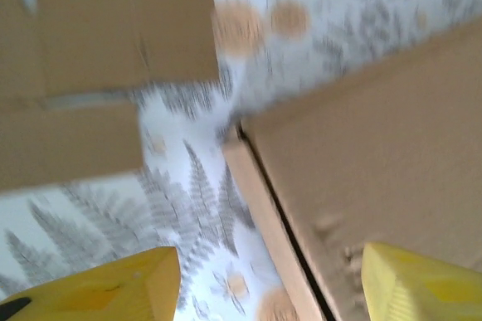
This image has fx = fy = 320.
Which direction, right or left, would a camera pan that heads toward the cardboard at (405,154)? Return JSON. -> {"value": "right"}
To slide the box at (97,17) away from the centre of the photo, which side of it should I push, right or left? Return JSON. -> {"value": "right"}
